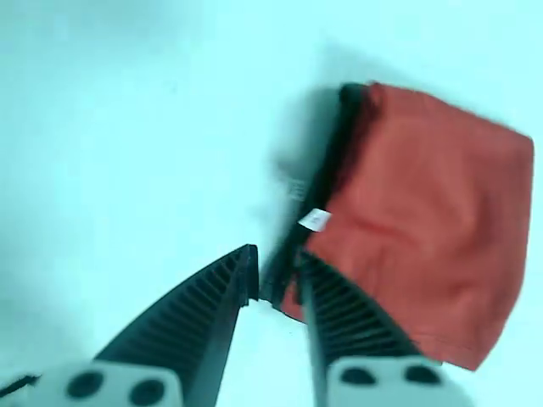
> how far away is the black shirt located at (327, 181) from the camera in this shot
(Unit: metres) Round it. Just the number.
0.25
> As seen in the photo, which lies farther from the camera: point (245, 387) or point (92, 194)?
point (245, 387)
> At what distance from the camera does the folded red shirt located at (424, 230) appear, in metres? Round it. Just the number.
0.25
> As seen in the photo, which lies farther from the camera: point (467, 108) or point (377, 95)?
point (467, 108)
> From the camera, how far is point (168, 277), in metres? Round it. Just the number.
0.26
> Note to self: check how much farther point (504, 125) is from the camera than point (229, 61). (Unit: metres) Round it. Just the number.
0.04
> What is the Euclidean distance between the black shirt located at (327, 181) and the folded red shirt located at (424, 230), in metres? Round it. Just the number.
0.07
